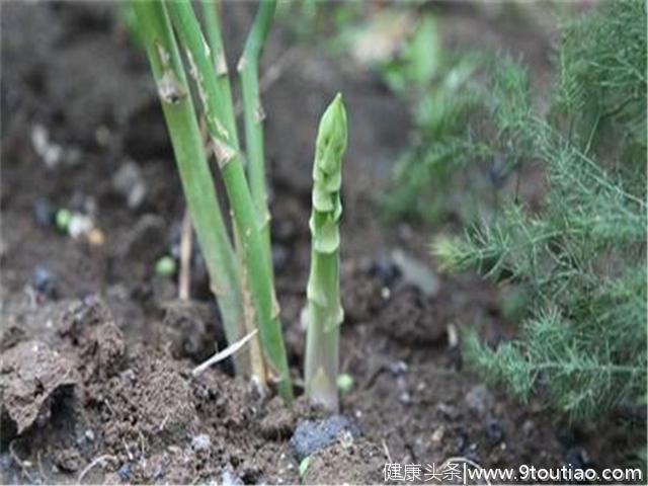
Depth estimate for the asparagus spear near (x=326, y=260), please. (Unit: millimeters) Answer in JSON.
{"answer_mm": 728}

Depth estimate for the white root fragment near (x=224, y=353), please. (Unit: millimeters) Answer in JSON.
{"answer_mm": 739}

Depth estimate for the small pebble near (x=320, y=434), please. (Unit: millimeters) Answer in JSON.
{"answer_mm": 730}

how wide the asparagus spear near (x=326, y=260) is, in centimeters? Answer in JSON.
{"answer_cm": 1.1}

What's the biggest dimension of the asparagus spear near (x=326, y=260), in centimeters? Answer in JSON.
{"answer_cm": 12.7}

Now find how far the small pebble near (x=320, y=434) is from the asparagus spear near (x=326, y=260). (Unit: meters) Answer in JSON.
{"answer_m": 0.071}

